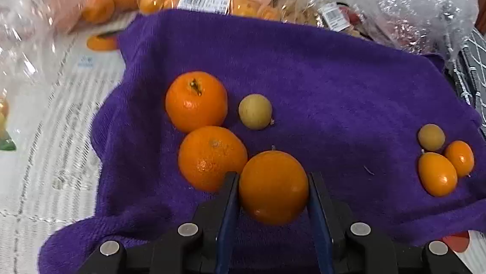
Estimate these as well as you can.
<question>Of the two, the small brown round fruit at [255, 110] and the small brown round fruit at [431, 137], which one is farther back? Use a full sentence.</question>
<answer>Between the small brown round fruit at [255, 110] and the small brown round fruit at [431, 137], the more distant from the lens is the small brown round fruit at [431, 137].</answer>
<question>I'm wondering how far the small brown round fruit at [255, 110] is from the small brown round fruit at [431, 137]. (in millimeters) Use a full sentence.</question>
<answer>The small brown round fruit at [431, 137] and the small brown round fruit at [255, 110] are 166 millimeters apart.</answer>
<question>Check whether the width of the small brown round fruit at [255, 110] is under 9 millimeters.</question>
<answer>no</answer>
